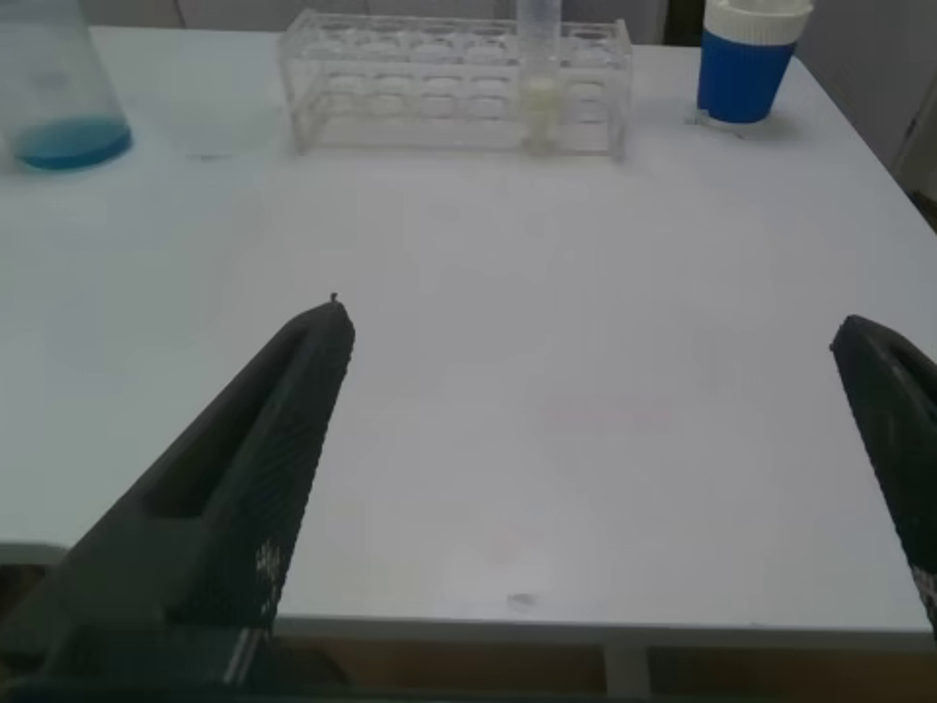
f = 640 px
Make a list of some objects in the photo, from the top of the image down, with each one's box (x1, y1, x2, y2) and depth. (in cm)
- blue and white cup: [697, 0, 814, 131]; 45.5 cm
- clear test tube: [517, 0, 562, 152]; 43.6 cm
- clear test tube rack: [279, 10, 632, 158]; 47.2 cm

